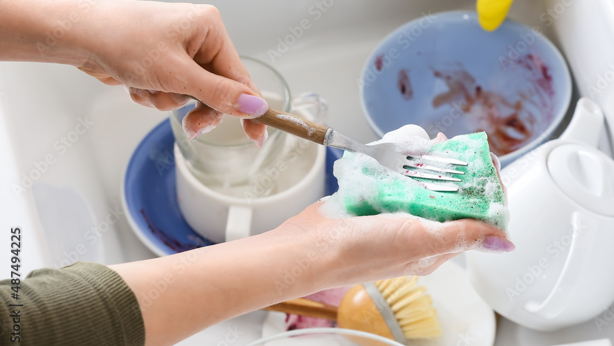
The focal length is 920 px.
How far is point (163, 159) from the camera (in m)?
0.853
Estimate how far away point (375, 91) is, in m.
0.870
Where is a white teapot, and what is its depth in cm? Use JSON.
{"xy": [562, 231], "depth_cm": 67.0}
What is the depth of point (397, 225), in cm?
58.5
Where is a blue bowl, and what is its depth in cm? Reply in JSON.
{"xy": [468, 82], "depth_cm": 91.5}
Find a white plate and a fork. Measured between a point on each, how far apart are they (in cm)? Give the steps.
White plate: pixel (454, 321), depth ≈ 74.1 cm
Fork: pixel (374, 151), depth ≈ 63.2 cm
Gap across the image ≈ 15.2 cm
Depth gap = 74.1 − 63.2 = 10.9 cm
Total distance = √(gap across the image² + depth gap²) = √(15.2² + 10.9²) = 18.7 cm
